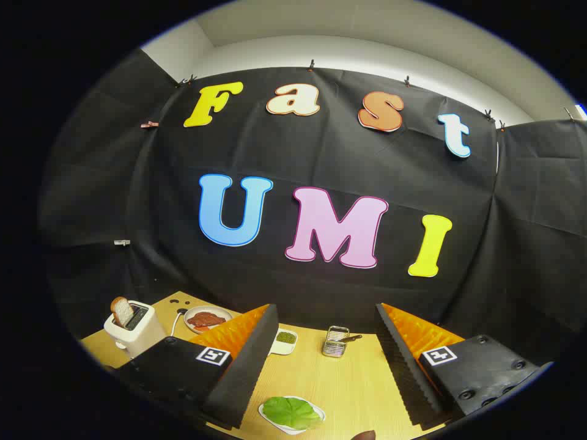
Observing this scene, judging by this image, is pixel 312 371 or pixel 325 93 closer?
pixel 312 371

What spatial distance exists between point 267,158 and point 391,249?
2.072ft

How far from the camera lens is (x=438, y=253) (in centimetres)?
66.8

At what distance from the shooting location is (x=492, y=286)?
1.713 feet

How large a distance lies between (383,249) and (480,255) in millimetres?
525

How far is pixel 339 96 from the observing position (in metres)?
0.723

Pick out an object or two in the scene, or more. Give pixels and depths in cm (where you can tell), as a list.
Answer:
- wooden table (350, 379)
- plate (207, 318): 64.9 cm
- white tray (317, 409)
- bread slice (121, 311)

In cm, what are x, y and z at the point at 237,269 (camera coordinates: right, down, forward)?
(-24.0, 23.3, 79.5)

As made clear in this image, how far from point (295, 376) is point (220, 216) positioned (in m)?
0.714

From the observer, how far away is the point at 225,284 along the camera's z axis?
2.661 feet

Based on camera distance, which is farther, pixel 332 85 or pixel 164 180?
pixel 164 180

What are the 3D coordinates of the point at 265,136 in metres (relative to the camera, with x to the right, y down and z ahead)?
(-0.130, -0.390, 0.756)

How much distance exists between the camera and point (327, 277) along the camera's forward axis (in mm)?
734

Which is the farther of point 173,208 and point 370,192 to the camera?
point 173,208

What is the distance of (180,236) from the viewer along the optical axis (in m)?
0.841

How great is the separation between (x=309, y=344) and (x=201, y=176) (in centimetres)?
88.0

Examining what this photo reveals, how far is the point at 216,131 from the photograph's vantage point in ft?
2.592

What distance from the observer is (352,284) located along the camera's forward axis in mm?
721
